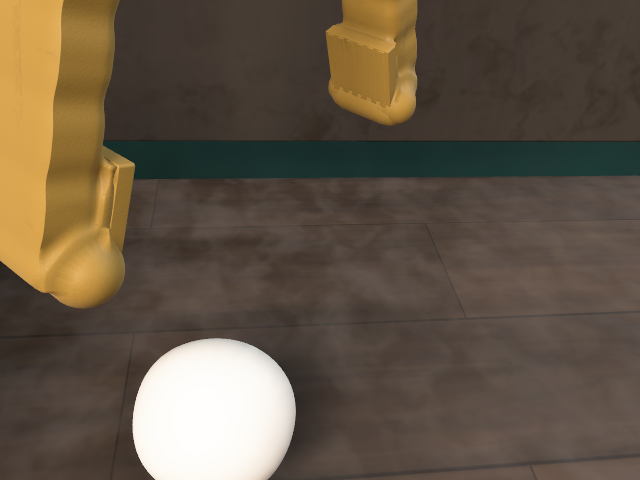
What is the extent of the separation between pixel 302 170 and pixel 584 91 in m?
0.739

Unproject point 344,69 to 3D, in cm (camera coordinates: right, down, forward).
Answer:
(1.1, -7.5, 26.9)

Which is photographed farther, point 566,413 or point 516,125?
point 516,125

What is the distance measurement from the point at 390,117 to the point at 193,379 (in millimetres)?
166

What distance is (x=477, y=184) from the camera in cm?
65.7

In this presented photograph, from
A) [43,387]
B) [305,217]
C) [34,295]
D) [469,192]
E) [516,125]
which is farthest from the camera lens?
[516,125]

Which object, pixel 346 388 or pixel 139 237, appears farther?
pixel 139 237

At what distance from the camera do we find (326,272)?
1.722ft

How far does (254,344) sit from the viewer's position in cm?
45.4

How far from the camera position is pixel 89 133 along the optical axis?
0.495 feet

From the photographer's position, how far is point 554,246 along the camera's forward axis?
577 millimetres

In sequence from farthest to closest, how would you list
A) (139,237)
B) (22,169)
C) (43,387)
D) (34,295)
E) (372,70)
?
(139,237), (34,295), (43,387), (372,70), (22,169)

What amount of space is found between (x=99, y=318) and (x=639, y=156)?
1485mm

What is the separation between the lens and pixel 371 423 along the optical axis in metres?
0.406

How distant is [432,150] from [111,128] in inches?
34.22

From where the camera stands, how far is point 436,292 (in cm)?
51.4

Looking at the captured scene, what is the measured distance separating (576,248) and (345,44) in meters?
0.404

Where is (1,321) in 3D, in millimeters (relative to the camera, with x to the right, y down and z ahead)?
(-238, 61, 455)

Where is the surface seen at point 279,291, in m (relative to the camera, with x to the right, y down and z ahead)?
(-0.033, 0.042, 0.502)

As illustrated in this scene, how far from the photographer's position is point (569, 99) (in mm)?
838

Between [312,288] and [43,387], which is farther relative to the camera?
[312,288]

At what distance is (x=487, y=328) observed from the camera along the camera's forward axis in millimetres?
484

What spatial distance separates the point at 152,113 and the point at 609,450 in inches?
24.68
